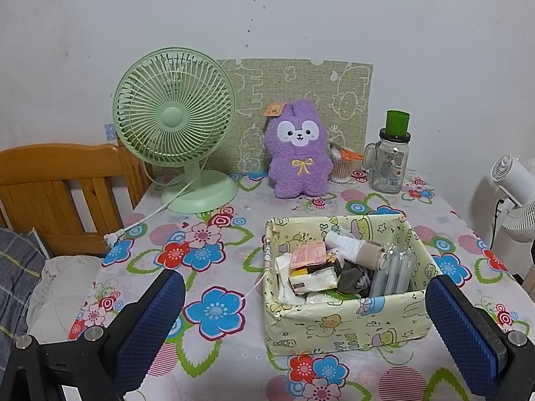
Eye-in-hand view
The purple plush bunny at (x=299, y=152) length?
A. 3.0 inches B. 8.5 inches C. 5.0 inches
B. 8.5 inches
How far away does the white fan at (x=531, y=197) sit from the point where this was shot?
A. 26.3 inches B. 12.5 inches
A. 26.3 inches
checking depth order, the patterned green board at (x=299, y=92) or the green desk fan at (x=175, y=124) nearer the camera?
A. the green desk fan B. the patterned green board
A. the green desk fan
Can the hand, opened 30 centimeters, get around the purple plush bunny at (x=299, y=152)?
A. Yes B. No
A. Yes
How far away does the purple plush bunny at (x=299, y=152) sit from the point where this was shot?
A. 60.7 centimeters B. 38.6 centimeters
A. 60.7 centimeters
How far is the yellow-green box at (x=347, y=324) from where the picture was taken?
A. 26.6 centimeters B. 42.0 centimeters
A. 26.6 centimeters
